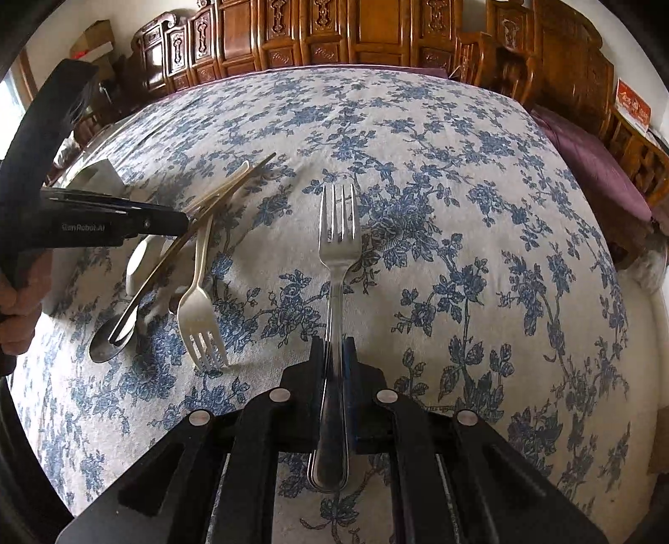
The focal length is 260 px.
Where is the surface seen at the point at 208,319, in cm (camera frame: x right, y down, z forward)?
(-6.7, 2.5, 12.5)

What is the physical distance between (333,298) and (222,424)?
8.7 centimetres

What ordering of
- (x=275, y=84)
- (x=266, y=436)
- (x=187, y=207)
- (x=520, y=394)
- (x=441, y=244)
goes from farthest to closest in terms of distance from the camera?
(x=275, y=84) > (x=187, y=207) > (x=441, y=244) > (x=520, y=394) > (x=266, y=436)

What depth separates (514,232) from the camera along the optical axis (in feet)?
0.535

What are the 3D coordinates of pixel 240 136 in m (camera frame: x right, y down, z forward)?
(-0.113, -0.165, 0.270)

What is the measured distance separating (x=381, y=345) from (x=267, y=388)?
0.063 m

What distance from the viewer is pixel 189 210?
19.8 centimetres

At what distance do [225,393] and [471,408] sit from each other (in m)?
0.130

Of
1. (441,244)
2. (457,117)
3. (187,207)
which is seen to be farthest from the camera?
(457,117)

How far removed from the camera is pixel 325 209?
175 millimetres

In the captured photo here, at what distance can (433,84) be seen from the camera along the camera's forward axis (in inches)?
14.27

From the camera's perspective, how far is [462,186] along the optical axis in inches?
7.53

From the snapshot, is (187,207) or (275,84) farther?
(275,84)

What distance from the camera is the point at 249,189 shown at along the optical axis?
0.206m

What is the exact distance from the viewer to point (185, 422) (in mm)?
59

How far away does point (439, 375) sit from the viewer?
11.7cm

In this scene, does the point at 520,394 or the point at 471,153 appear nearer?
the point at 520,394

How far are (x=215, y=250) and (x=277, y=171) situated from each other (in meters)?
0.094

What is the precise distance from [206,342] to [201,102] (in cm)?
54.0

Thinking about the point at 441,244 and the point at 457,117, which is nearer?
the point at 441,244

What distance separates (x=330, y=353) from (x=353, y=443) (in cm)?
5.4

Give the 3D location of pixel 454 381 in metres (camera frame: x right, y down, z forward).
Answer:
(0.062, 0.055, 0.114)

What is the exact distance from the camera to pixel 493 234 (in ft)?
0.535
